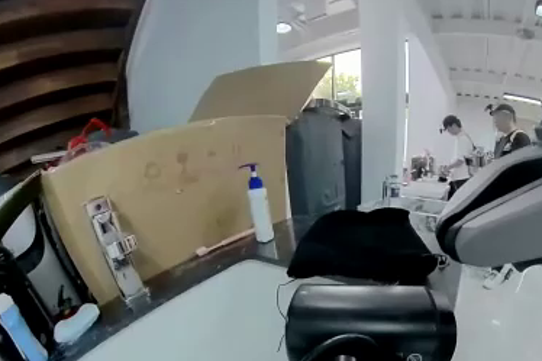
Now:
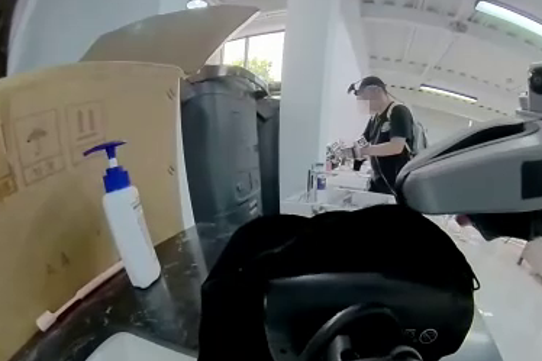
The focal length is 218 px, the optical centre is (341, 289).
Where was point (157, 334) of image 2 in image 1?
[272, 261]
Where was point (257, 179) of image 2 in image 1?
[342, 187]
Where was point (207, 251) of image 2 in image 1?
[297, 232]
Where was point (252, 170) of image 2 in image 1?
[338, 181]
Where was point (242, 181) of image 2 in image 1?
[330, 190]
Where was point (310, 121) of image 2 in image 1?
[387, 138]
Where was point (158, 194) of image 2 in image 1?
[273, 195]
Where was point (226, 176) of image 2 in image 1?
[317, 185]
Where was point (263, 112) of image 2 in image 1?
[348, 131]
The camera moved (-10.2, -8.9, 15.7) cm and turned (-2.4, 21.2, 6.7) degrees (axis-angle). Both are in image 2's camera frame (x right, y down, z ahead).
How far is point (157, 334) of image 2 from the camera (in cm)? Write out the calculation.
Same point in image 1: (272, 261)
Lens distortion: too large to triangulate
Depth ≈ 16.7 cm
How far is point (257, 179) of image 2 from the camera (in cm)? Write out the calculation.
Same point in image 1: (342, 187)
Lens distortion: too large to triangulate
Depth ≈ 104.5 cm
